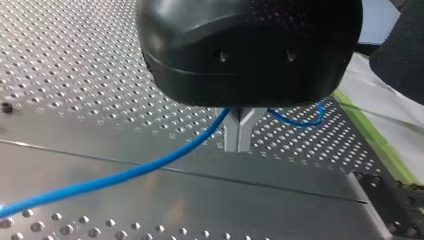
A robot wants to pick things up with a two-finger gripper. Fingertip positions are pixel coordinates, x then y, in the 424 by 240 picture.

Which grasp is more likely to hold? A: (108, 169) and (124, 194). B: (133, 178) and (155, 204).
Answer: A

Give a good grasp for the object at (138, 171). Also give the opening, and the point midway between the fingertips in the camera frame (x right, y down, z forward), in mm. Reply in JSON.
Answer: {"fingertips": [[125, 166], [143, 187]], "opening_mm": 30, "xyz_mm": [-77, 44, 287]}

